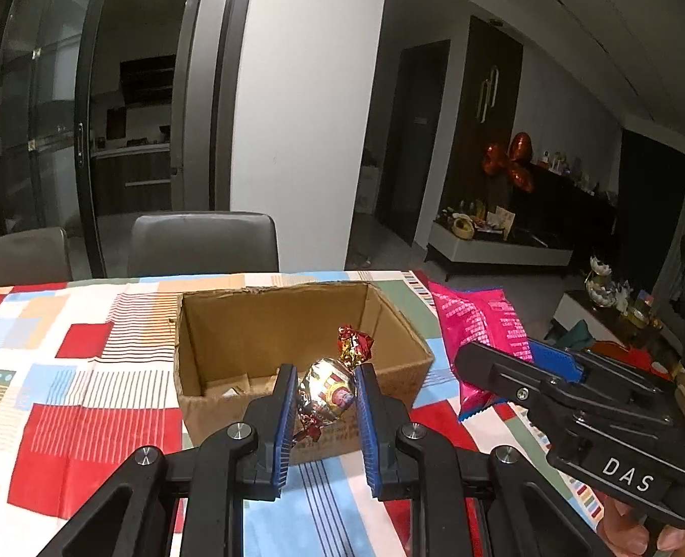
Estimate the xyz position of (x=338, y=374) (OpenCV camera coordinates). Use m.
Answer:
(-0.001, 0.037, 0.116)

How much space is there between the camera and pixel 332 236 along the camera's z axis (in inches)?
61.77

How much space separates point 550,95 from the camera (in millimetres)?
2272

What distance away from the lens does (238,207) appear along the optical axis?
134.1 cm

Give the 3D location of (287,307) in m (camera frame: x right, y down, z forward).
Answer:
(-0.066, 0.034, 0.365)

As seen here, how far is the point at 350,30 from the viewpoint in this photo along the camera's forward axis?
106.1cm

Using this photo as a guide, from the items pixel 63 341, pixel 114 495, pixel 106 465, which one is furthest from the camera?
pixel 63 341

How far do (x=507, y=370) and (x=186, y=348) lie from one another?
0.29 meters

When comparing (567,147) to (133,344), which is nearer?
(133,344)

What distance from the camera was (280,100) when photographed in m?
1.15

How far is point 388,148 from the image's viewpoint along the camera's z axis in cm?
339.9

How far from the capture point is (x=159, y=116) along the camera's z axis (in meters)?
2.75

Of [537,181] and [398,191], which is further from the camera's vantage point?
[398,191]

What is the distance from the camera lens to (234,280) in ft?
2.09

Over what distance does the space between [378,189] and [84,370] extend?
11.966ft

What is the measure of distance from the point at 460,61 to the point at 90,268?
9.968 ft

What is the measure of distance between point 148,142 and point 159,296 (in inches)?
125.77

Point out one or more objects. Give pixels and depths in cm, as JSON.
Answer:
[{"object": "patchwork tablecloth", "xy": [77, 406], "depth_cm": 28.3}, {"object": "foil-wrapped candy", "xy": [327, 393], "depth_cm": 11.2}, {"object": "open cardboard box", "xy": [229, 324], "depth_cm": 34.4}, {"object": "packet", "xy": [476, 324], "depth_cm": 14.2}]
